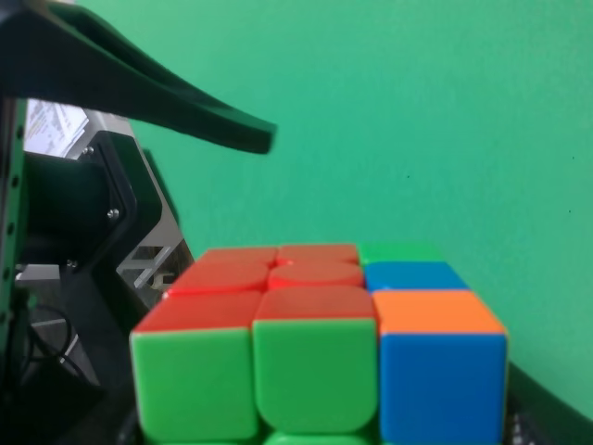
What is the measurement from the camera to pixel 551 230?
11.90 inches

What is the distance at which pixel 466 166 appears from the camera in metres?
0.330

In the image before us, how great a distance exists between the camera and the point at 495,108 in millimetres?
322

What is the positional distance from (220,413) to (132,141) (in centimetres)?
38.5

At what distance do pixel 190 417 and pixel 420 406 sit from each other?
0.112 ft

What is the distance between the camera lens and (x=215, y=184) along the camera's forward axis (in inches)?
17.41

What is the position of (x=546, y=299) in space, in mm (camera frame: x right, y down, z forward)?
(131, 41, 302)

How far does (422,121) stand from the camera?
34.7 cm

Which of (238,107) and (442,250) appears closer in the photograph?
(442,250)

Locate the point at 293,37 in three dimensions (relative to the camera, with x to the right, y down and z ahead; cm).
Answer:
(-0.4, -13.3, 40.5)

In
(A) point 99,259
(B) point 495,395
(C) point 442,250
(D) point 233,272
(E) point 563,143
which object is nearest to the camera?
(B) point 495,395

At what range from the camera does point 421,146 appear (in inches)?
13.63

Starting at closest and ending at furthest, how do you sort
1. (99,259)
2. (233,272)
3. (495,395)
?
(495,395) < (233,272) < (99,259)

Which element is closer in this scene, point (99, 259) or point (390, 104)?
point (390, 104)

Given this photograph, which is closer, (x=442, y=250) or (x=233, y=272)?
(x=233, y=272)

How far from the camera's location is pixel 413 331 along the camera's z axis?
8.1cm

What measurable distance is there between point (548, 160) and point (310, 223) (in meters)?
0.155

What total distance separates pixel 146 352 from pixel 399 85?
0.305m

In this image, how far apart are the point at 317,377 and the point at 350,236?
29.0 centimetres

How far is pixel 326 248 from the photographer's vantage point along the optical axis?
12.9 cm

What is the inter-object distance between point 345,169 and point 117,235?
169 mm

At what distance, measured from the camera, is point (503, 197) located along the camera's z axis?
0.317m

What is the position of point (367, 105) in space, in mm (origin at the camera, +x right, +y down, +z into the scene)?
(45, -77, 369)
